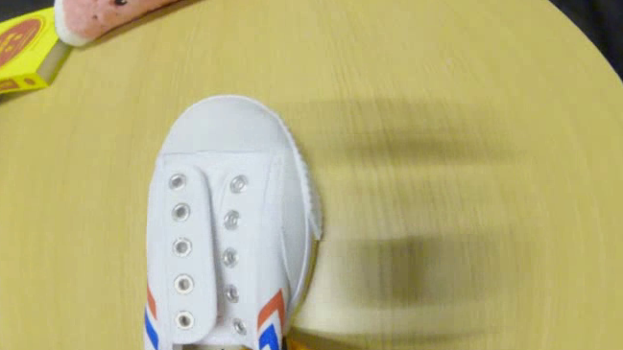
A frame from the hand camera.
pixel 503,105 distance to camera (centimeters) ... 19.5
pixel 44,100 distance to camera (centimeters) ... 26.7
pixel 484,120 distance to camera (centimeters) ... 19.0
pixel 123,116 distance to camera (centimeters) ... 22.6
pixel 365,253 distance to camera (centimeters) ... 15.8
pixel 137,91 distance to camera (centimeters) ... 23.7
